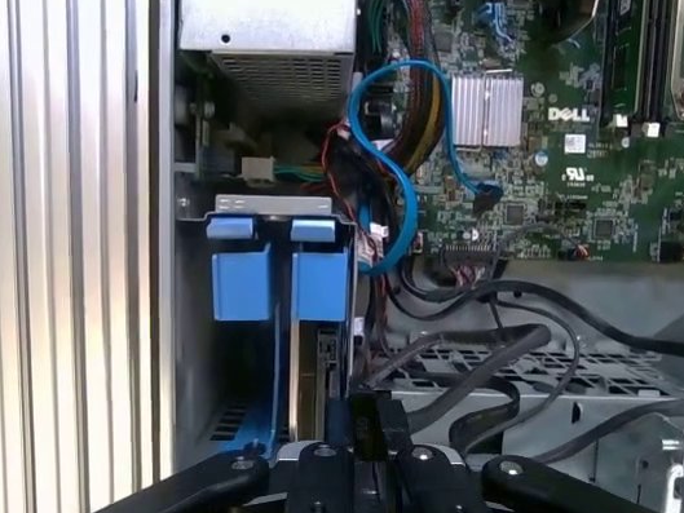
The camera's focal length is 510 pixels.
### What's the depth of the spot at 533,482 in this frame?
It's roughly 3.9 inches from the lens.

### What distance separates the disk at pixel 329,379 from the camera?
Around 8.0 inches.

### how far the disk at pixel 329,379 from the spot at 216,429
roughly 3.4 inches

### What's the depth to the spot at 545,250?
Depth: 13.1 inches.

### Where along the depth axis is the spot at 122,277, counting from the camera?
I'd say 13.9 inches.

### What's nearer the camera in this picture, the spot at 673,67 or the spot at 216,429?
The spot at 216,429, by the look of it.

